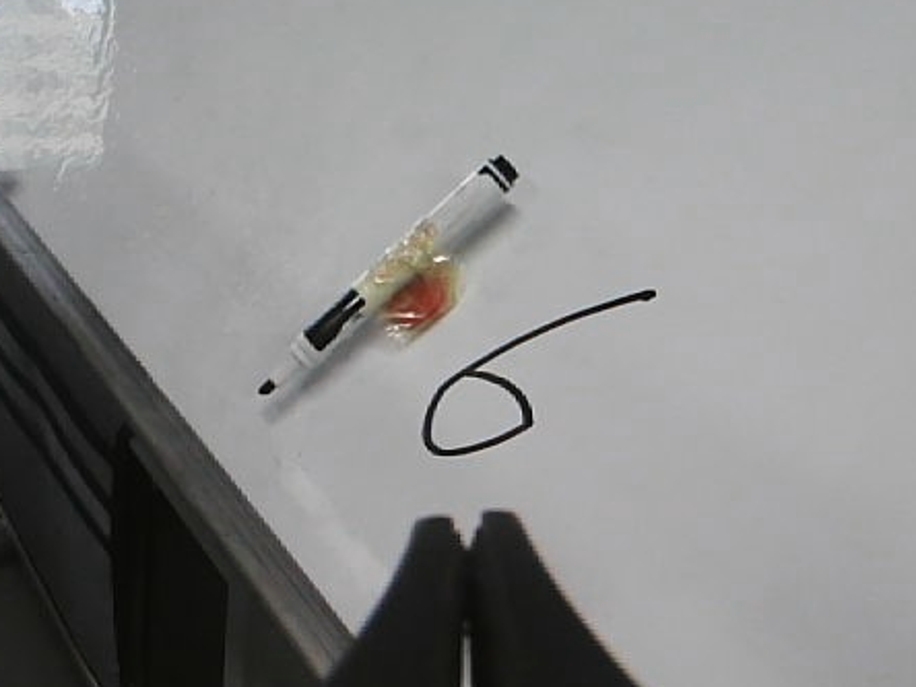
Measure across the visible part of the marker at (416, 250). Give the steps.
True size: about 14.3 cm
Edge pixels: (262, 383), (512, 169)
Size in the image = sqrt((512 - 262)^2 + (383 - 169)^2) = 329 px
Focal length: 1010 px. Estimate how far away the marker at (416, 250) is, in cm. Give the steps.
Distance = focal length * true size / size in the image = 1010 * 14.3 / 329 = 43.9 cm
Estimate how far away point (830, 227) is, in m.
0.366
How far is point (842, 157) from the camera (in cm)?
37.5
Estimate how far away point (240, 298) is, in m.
0.480
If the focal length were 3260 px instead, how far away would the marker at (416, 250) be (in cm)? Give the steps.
Distance = focal length * true size / size in the image = 3260 * 14.3 / 329 = 141.7 cm
